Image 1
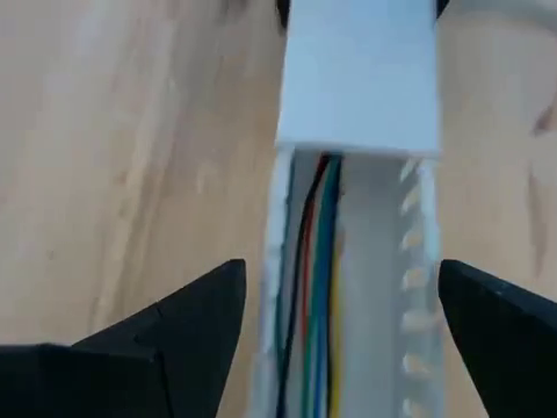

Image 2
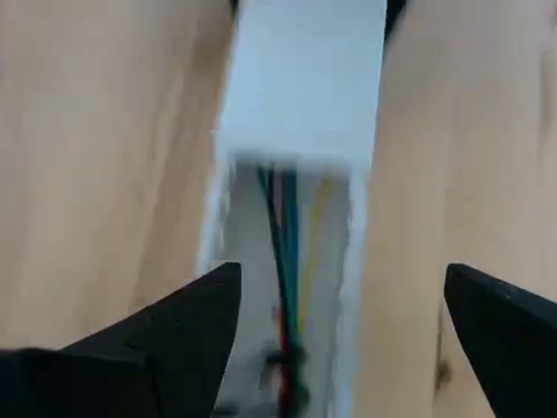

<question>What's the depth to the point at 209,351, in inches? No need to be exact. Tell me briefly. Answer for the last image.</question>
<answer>Close to 3 inches.</answer>
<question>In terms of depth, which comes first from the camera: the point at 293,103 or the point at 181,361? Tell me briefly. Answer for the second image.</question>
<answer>The point at 181,361, by the look of it.</answer>
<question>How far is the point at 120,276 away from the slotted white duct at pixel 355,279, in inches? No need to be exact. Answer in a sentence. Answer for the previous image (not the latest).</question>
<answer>The distance is about 4 inches.</answer>
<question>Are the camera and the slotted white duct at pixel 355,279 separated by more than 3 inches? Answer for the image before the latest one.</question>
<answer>yes</answer>
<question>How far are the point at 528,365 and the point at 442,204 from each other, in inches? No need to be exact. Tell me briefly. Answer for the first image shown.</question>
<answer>5 inches</answer>
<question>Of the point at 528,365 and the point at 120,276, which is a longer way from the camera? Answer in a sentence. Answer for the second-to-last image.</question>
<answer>The more distant is the point at 120,276.</answer>
